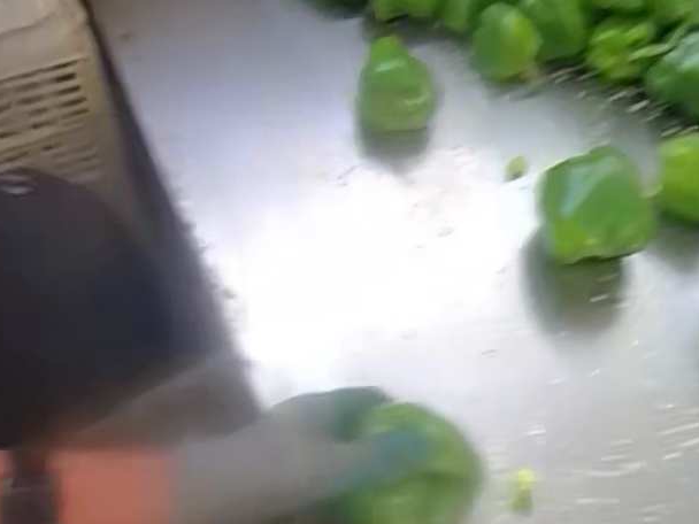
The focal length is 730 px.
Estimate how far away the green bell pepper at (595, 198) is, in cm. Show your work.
Endpoints: (537, 205), (653, 205)
Real span ≈ 10.8 cm
Span in pixels = 653 − 537 = 116 px
Depth = focal length × real span / span in pixels = 730 × 10.8 / 116 = 68.0 cm
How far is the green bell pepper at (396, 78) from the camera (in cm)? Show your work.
Endpoints: (391, 35), (391, 133)
Real span ≈ 10.5 cm
Span in pixels = 133 − 35 = 98 px
Depth = focal length × real span / span in pixels = 730 × 10.5 / 98 = 78.2 cm
